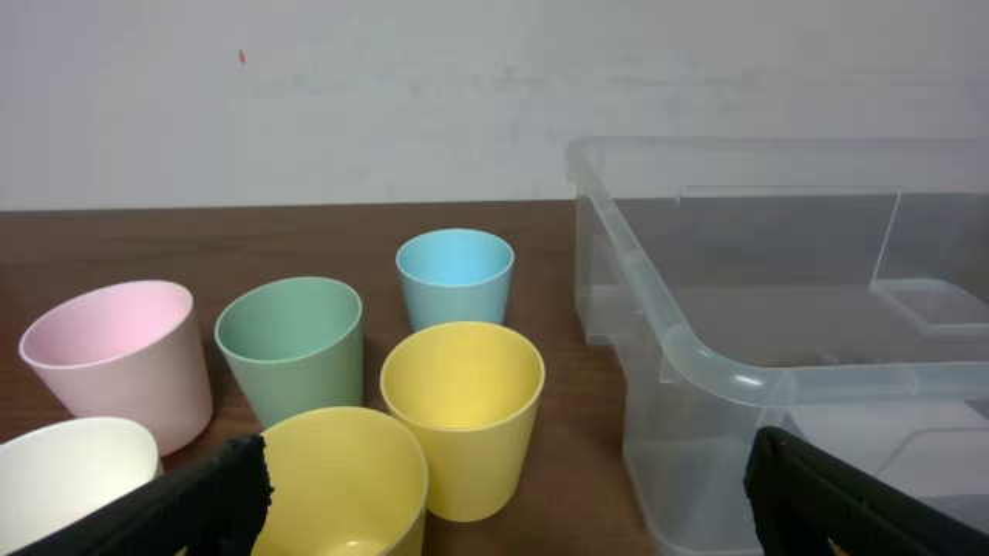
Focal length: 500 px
Would it be wrong to deny that the green cup located at (289, 337) is to the right of the pink cup located at (104, 377), from the camera's perspective?
Yes.

Which way should the wrist camera pan, left or right, to push the green cup located at (289, 337) out of the image soonest?
Right.

